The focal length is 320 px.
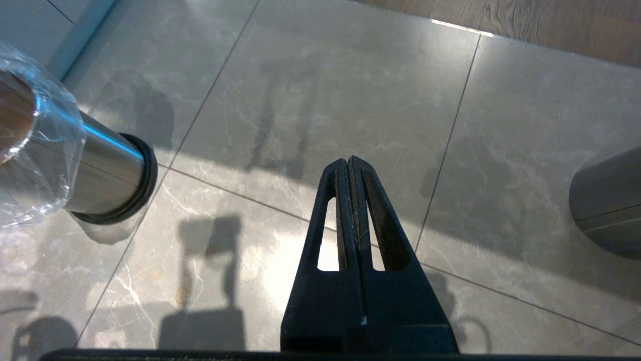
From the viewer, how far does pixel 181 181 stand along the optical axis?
2.427ft

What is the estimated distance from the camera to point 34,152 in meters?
0.482

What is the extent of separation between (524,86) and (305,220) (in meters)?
0.589

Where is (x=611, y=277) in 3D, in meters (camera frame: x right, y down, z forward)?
(0.555, 0.177, 0.607)

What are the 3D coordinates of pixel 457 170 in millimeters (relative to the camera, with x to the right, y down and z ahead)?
(290, -30, 686)

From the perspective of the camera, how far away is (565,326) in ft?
1.930

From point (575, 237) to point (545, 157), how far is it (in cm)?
17.3

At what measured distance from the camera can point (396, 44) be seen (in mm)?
793

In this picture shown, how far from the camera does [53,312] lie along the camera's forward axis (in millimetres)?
681

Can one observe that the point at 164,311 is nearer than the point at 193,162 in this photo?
Yes

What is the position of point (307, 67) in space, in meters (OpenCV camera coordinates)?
(-0.038, -0.292, 0.796)

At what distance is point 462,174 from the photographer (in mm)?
683

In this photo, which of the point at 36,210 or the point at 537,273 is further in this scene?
the point at 537,273

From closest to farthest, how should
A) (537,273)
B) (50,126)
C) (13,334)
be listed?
1. (50,126)
2. (537,273)
3. (13,334)

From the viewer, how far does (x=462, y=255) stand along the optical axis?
2.083 feet

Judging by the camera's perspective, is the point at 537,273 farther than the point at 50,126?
Yes

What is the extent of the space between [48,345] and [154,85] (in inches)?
24.17

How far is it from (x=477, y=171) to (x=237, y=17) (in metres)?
0.722

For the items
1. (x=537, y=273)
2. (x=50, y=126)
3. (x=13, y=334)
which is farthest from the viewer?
(x=13, y=334)

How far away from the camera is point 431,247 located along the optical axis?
2.119 feet

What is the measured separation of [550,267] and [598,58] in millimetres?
517

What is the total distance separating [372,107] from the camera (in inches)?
29.58

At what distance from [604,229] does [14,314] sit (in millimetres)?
1217
